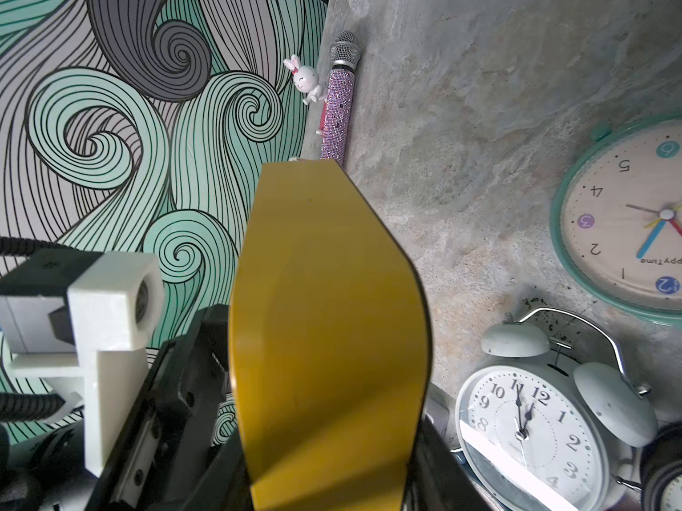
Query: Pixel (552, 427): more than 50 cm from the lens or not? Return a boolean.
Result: False
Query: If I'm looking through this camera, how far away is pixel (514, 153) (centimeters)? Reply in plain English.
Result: I'd say 29.7 cm.
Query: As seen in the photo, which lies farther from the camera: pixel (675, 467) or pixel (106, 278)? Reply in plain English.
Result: Pixel (675, 467) is deeper.
